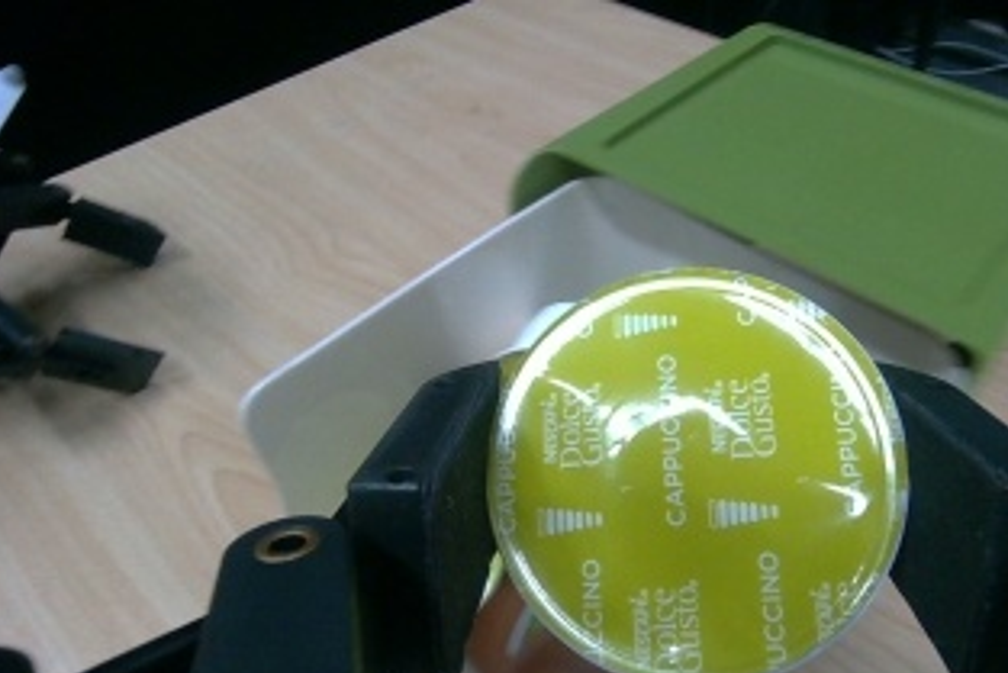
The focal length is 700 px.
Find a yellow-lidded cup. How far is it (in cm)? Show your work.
Location: (700, 458)
Edge pixels: (491, 478), (906, 478)
Size in the image = 906 - 491 = 415 px
Actual size ~ 5.0 cm
Depth = focal length * actual size / size in the image = 700 * 5.0 / 415 = 8.4 cm
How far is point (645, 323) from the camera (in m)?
0.088
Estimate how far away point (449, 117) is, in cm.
47.5
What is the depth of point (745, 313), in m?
0.086
